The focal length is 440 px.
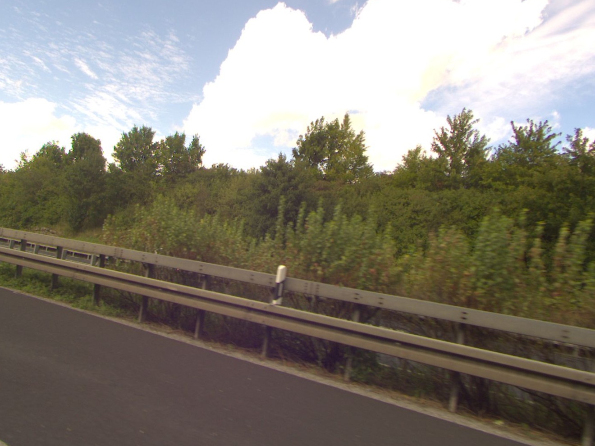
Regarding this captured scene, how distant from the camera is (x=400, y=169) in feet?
113

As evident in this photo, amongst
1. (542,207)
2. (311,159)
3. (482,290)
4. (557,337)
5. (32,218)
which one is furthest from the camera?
(32,218)

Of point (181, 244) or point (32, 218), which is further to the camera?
point (32, 218)

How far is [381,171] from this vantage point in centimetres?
3652

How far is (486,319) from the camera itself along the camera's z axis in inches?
216

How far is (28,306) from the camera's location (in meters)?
6.90

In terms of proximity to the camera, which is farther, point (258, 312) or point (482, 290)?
point (258, 312)

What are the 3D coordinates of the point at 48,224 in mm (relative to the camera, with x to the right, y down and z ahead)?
(-27281, 67, 46188)

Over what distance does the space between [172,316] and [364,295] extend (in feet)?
13.2

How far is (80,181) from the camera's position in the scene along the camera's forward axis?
135 feet

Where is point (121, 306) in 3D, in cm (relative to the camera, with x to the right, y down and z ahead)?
(-362, 164, 873)

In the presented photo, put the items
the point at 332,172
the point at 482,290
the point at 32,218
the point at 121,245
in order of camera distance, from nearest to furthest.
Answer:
1. the point at 482,290
2. the point at 121,245
3. the point at 332,172
4. the point at 32,218

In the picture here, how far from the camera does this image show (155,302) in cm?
839

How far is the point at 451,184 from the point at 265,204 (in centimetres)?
1281

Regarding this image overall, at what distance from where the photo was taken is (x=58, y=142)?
198 ft

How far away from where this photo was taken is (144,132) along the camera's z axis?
48203mm

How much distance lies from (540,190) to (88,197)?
3832 centimetres

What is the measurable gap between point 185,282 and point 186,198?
32.2 meters

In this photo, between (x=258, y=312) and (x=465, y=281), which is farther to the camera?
(x=258, y=312)

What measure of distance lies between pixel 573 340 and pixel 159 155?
4345 centimetres

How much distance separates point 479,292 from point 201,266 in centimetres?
412

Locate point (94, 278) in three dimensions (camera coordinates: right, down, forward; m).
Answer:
(-3.83, 1.01, 7.99)

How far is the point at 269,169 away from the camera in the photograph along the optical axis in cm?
3116
